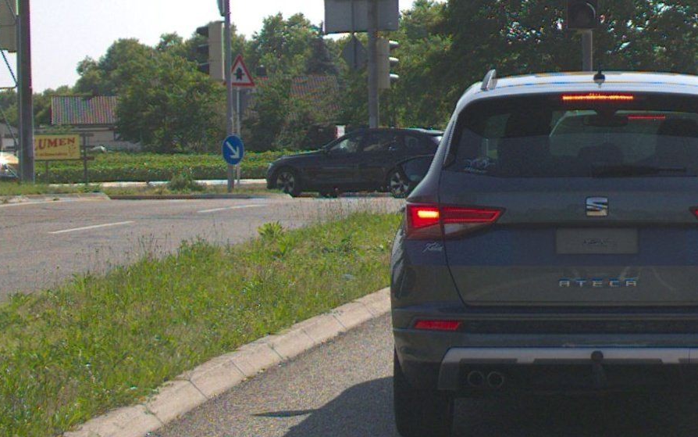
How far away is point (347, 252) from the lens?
2259 cm

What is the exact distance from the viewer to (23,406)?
1155 cm

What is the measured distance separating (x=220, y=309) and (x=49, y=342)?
9.24 ft

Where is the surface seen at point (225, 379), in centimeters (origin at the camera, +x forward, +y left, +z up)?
(1348, 62, -80)

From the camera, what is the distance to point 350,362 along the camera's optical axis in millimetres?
15189

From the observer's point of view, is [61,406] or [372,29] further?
[372,29]

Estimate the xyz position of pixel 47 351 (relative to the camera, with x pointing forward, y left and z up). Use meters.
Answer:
(13.52, 1.51, -0.66)

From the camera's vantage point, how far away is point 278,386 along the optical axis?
13927mm

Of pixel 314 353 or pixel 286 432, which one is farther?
pixel 314 353

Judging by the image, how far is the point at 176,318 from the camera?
53.1 feet

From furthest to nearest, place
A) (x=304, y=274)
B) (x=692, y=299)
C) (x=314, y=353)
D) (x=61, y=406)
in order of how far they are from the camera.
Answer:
(x=304, y=274) → (x=314, y=353) → (x=61, y=406) → (x=692, y=299)

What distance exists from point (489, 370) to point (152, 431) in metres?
1.69

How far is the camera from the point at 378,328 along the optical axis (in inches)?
675

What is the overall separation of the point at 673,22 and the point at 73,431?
64745mm

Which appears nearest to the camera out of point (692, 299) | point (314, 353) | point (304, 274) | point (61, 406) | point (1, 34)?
point (692, 299)

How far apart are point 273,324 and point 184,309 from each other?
151cm

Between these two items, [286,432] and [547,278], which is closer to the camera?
[547,278]

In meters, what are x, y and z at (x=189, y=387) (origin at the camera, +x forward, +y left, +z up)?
(13.13, 0.78, -0.81)

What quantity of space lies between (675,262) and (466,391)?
3.34 ft

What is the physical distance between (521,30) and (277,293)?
5715cm

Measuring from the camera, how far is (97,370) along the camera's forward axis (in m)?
12.8

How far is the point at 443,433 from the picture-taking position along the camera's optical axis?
1141 cm

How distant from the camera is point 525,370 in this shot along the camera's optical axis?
35.4 ft
